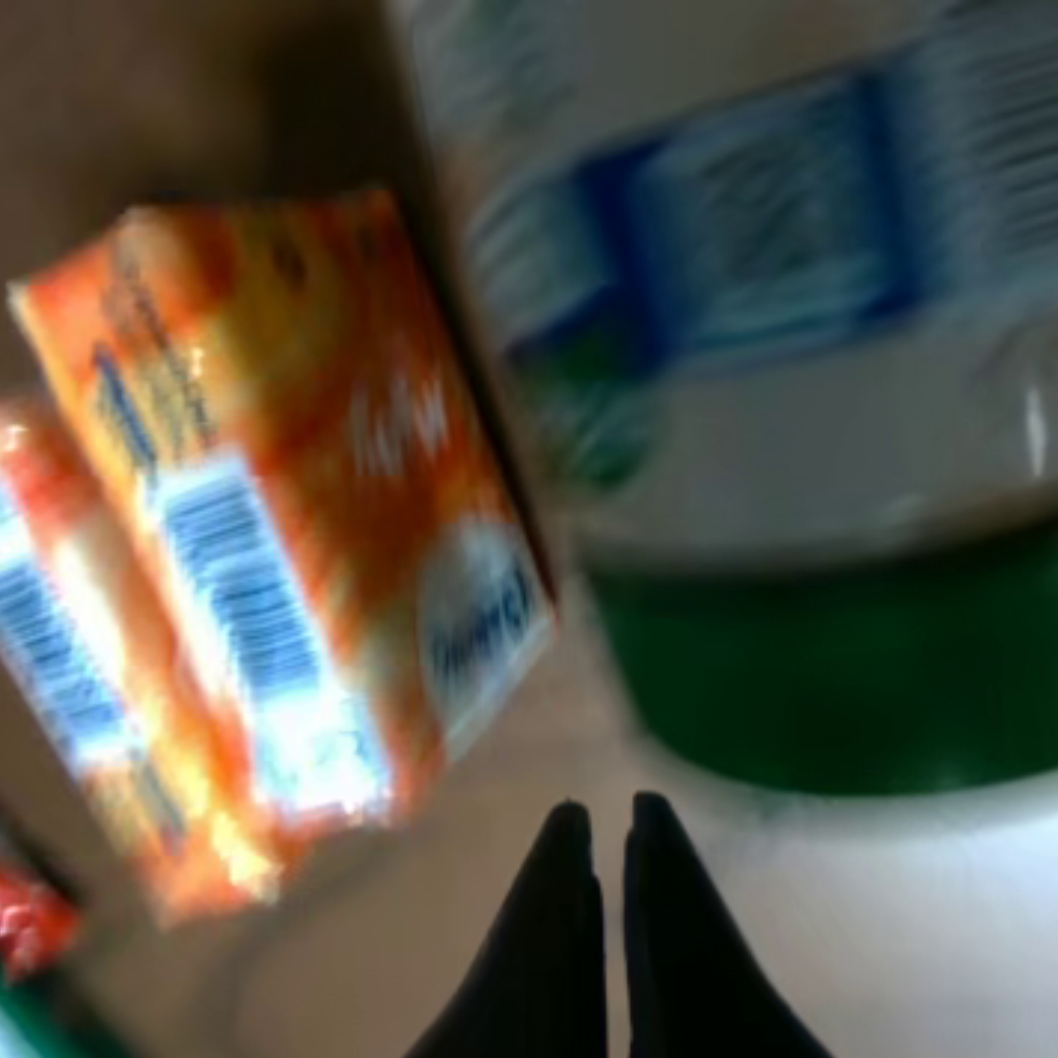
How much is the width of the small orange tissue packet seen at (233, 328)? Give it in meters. Close to 0.050m.
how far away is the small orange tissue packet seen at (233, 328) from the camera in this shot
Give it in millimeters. Around 105mm.
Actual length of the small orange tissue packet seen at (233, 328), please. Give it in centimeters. Maybe 7.1cm.
